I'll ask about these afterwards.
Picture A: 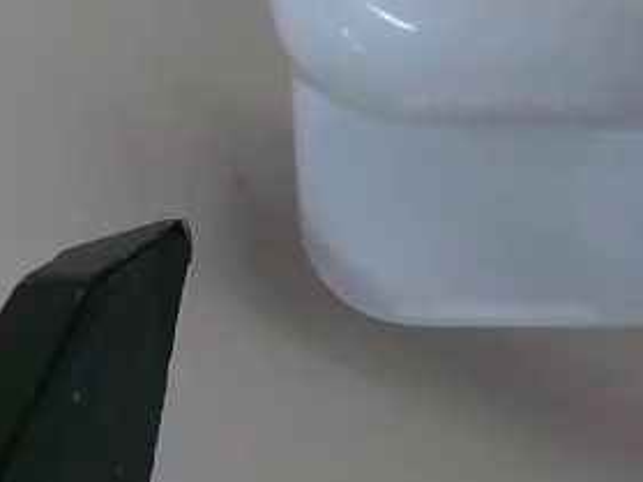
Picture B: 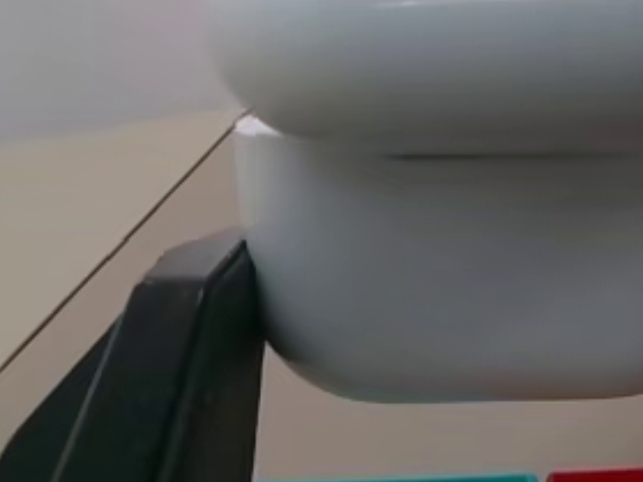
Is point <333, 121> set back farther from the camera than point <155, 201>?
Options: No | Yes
No
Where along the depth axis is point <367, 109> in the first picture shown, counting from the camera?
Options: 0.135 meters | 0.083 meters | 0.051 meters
0.083 meters
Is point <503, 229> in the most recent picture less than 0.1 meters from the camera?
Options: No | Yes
Yes
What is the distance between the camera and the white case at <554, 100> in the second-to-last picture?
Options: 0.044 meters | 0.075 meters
0.075 meters
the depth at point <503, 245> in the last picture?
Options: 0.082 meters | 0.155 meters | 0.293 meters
0.082 meters
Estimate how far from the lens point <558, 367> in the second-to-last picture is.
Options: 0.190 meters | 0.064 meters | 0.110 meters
0.110 meters
